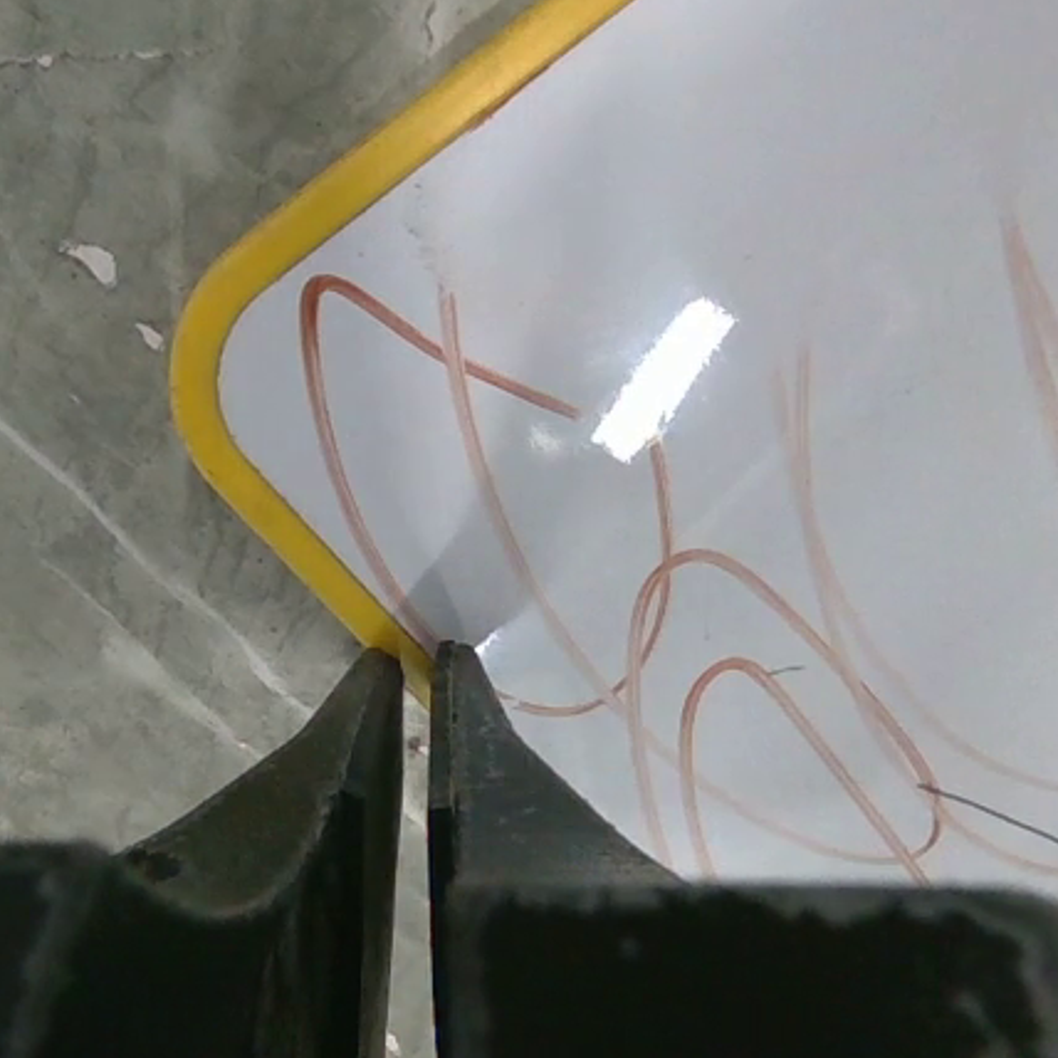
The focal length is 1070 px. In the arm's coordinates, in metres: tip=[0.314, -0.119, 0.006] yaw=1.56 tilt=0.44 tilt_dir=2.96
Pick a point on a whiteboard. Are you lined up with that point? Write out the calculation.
Whiteboard: at (876, 374)
Spot straight below the gripper: (416, 644)
Error right in the image ≈ 0.060 m
Error up in the image ≈ 0.040 m
Image right, in the arm's axes = (cos(yaw), sin(yaw)) = (cos(1.56), sin(1.56)) = (0.011, 1.000)
Image up, in the arm's axes = (-sin(yaw), cos(yaw)) = (-1.000, 0.011)
Move = error right * image right + error up * image up = 0.060 * (0.011, 1.000) + 0.040 * (-1.000, 0.011) = (-0.039, 0.060) m
Target = tip + move = (0.314, -0.119) + (-0.039, 0.060) = (0.275, -0.059) m
Distance to move = sqrt((-0.039)^2 + 0.060^2) = 0.072 m
Lined up (within 0.02 m)? 0.072 >= 0.02, so no
